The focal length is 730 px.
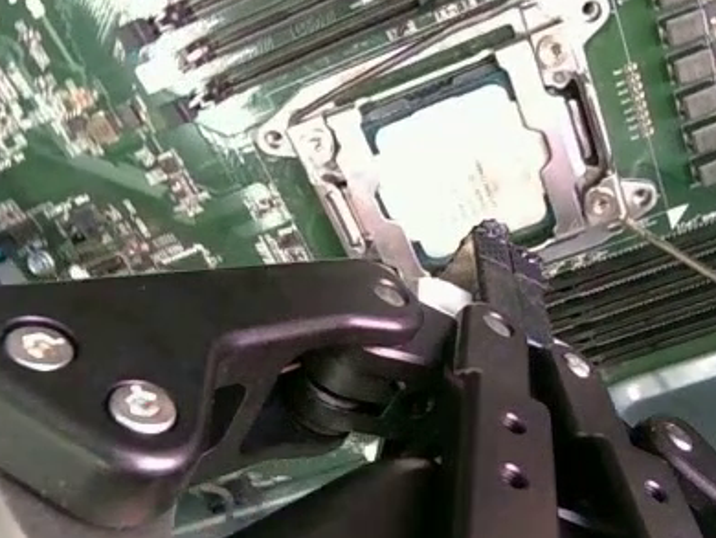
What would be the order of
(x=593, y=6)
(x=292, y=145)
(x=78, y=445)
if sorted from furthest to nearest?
(x=292, y=145) → (x=593, y=6) → (x=78, y=445)

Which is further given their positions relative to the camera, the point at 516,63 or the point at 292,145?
the point at 292,145

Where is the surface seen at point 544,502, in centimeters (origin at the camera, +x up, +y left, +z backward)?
(-2.6, -2.0, -7.7)

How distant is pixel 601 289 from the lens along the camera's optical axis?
0.23 m

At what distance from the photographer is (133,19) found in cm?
20.5

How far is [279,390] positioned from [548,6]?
0.13m

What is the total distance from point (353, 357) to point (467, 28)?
121mm

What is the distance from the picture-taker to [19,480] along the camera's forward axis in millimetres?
72

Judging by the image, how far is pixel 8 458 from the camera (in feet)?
0.23

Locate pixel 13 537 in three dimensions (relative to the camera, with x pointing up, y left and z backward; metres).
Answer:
(-0.025, 0.032, -0.070)

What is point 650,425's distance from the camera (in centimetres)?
11.3

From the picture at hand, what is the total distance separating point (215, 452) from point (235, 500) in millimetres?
194

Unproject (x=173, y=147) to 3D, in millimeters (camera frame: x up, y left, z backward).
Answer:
(35, 53, -221)

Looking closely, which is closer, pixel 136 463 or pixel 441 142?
pixel 136 463

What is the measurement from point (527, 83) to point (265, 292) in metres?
0.12

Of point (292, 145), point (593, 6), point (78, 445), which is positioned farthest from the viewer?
point (292, 145)

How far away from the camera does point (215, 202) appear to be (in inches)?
8.96

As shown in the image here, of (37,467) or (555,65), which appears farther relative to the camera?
(555,65)

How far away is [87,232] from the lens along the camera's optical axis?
23.5 cm

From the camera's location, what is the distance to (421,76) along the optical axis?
0.658 feet

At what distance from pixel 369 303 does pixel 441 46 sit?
0.11 m

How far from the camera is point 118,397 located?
0.07 metres

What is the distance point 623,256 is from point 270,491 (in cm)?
15.6
